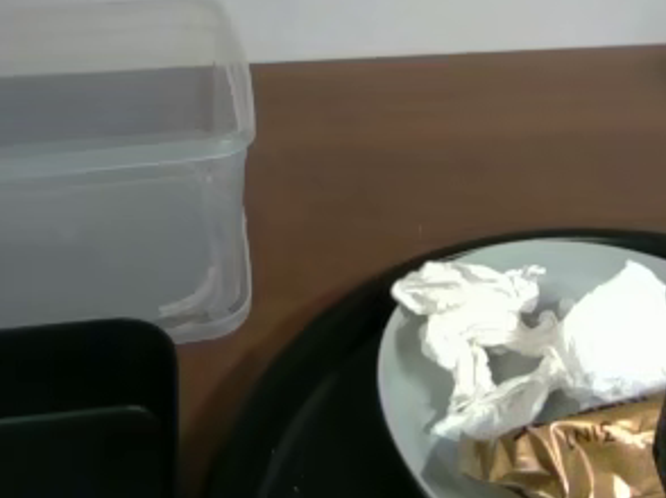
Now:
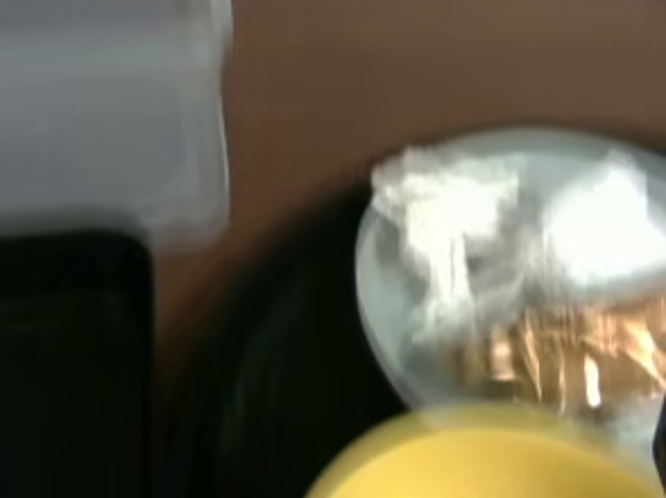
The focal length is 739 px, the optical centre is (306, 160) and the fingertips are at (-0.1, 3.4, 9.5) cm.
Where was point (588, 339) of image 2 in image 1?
[613, 429]
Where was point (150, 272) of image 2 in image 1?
[174, 365]
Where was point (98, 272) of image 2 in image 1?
[121, 364]
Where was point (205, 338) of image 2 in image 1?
[228, 437]
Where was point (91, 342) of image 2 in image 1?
[115, 439]
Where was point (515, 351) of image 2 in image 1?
[539, 443]
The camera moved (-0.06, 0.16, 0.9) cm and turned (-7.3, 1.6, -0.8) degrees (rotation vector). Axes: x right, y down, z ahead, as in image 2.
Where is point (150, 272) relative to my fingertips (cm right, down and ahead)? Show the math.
Same point in image 1: (174, 365)
Lens distortion: small
With the camera's turn undone = (174, 365) rotated by (7.3, -1.6, 0.8) degrees = (154, 265)
Shift in y = 265 - 272 = -7 px, too small to triangulate
Depth by eye ≈ 28.2 cm
Right of the camera = (x - centre x) × depth / focal length = (150 - 306) × 28.2 / 739 = -6.0 cm
Down from the camera = (y - centre y) × depth / focal length = (272 - 160) × 28.2 / 739 = 4.3 cm
Offset = (right, down, depth) - fingertips = (-6.0, 4.3, 28.2) - (-0.1, 3.4, 9.5) = (-5.9, 0.9, 18.7) cm
Between the fingers? no
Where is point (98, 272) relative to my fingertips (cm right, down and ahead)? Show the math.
Same point in image 1: (121, 364)
Lens distortion: small
With the camera's turn undone = (121, 364) rotated by (7.3, -1.6, 0.8) degrees = (102, 264)
Shift in y = 264 - 272 = -8 px, too small to triangulate
Depth by eye ≈ 29.5 cm
Right of the camera = (x - centre x) × depth / focal length = (98 - 306) × 29.5 / 739 = -8.3 cm
Down from the camera = (y - centre y) × depth / focal length = (272 - 160) × 29.5 / 739 = 4.5 cm
Offset = (right, down, depth) - fingertips = (-8.3, 4.5, 29.5) - (-0.1, 3.4, 9.5) = (-8.2, 1.1, 20.0) cm
Between the fingers? no
